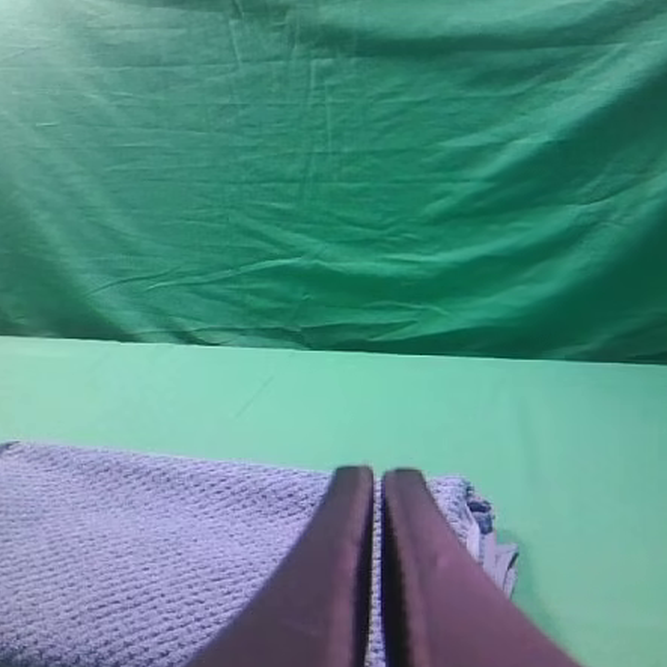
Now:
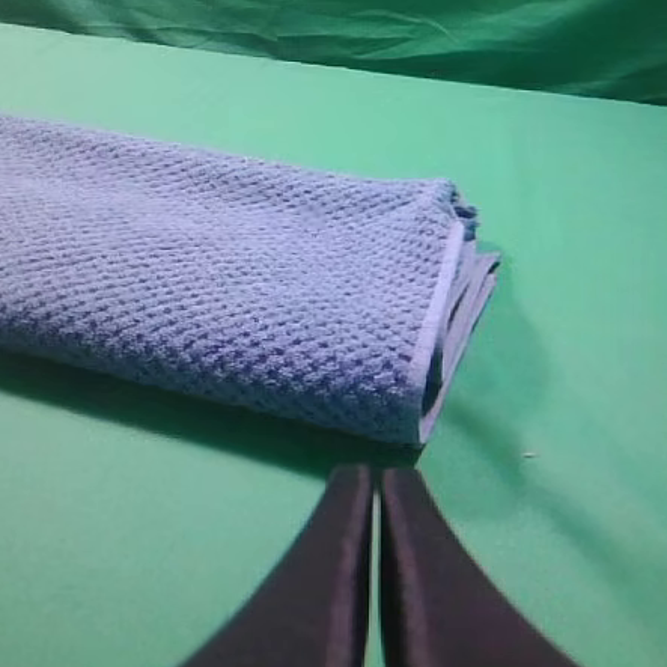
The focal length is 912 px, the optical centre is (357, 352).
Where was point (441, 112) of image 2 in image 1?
[449, 390]
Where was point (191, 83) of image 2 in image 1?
[229, 384]
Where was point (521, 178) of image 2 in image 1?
[525, 448]
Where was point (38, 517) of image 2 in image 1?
out of view
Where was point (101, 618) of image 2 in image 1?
out of view
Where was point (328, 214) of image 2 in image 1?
hidden
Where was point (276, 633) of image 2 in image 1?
on the gripper
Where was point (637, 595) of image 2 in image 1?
out of view
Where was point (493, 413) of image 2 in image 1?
out of view
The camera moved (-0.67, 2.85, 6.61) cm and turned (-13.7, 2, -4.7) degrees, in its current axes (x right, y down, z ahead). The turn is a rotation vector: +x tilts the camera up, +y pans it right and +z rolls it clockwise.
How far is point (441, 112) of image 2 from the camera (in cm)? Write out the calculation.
Same point in image 1: (449, 390)
Lens distortion: small
Corrected for the turn = (449, 390) rotated by (13.7, -2, 4.7) degrees = (424, 176)
Parallax in y = 176 - 112 = 64 px
Pixels from centre = 176 - 352 = -176 px
Depth = (focal length * move down - pixels from centre * move ahead) / parallax = (912 * 2.85 - (-176) * 6.61) / 64 = (2599.2 - (-1163.36)) / 64 = 3762.56 / 64 = 58.8 cm
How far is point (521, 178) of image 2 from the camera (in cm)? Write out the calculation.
Same point in image 1: (525, 448)
Lens distortion: small
Corrected for the turn = (525, 448) rotated by (13.7, -2, 4.7) degrees = (493, 241)
Parallax in y = 241 - 178 = 63 px
Pixels from centre = 241 - 352 = -111 px
Depth = (focal length * move down - pixels from centre * move ahead) / parallax = (912 * 2.85 - (-111) * 6.61) / 63 = (2599.2 - (-733.71)) / 63 = 3332.91 / 63 = 52.9 cm
